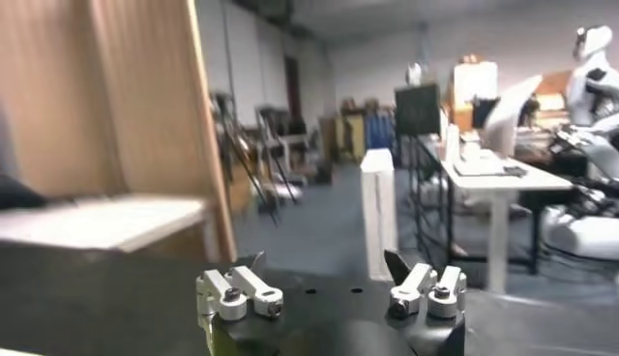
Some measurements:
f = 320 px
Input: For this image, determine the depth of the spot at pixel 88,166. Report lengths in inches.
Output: 80.0 in.
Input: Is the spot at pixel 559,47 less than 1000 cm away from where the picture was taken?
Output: Yep.
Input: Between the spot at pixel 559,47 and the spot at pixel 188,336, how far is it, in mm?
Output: 8081 mm.
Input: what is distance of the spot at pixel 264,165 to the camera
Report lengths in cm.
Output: 491.7 cm.
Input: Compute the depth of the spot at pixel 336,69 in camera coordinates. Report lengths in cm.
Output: 704.1 cm.
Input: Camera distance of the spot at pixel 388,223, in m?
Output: 1.164 m.
